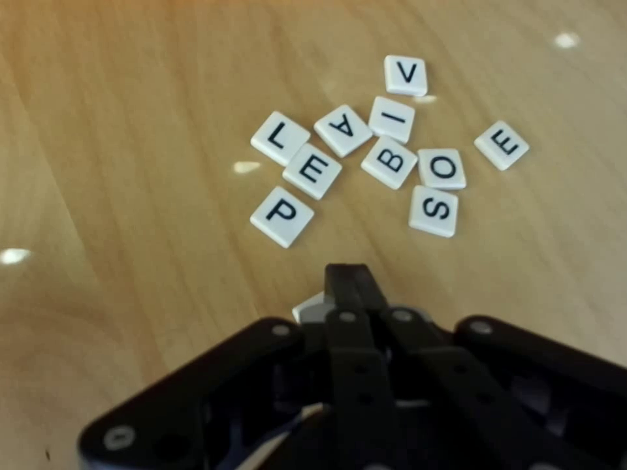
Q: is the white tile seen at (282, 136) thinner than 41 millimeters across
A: Yes.
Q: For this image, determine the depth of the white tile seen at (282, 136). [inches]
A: 7.8 inches.
